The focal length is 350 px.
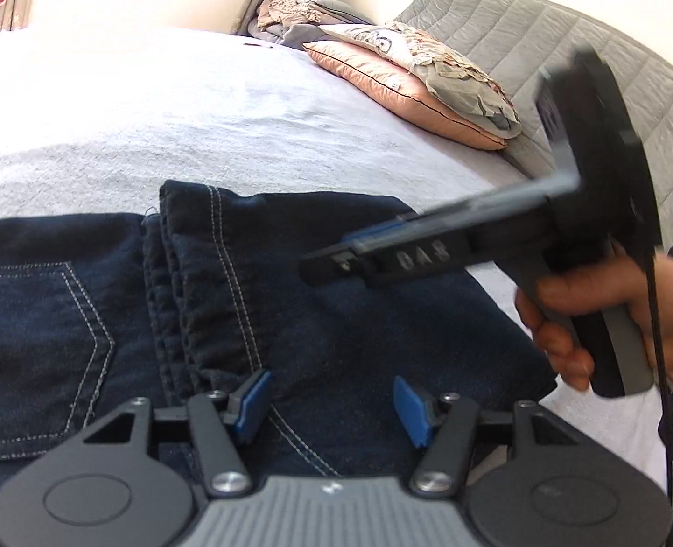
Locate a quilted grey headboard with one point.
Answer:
[544,48]

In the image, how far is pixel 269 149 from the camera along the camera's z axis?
387 mm

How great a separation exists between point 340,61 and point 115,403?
1.086 meters

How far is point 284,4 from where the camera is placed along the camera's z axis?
5.266ft

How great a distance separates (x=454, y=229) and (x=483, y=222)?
12mm

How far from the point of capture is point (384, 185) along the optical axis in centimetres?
42.5

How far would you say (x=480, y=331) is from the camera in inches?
8.15

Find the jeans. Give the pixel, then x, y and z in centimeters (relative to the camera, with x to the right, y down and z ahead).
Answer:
(324, 323), at (-0.6, 2.6, 18.2)

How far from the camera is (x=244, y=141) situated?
37.7 centimetres

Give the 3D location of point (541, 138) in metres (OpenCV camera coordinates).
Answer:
(0.602, -0.407, 0.845)

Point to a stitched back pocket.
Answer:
[31,342]

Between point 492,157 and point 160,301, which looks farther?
point 492,157

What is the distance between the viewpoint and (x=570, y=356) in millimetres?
149

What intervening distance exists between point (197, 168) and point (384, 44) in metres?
0.787

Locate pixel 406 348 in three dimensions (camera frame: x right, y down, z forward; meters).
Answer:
(0.038, 0.041, 0.186)

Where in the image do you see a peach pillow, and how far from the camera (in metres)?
[399,90], 0.731 metres

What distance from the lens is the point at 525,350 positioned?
0.673 feet

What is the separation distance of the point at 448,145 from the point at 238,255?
2.396 feet

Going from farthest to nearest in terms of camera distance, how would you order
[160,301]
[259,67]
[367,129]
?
[259,67], [367,129], [160,301]

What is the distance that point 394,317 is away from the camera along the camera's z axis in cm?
19.9

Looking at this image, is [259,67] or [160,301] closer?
[160,301]
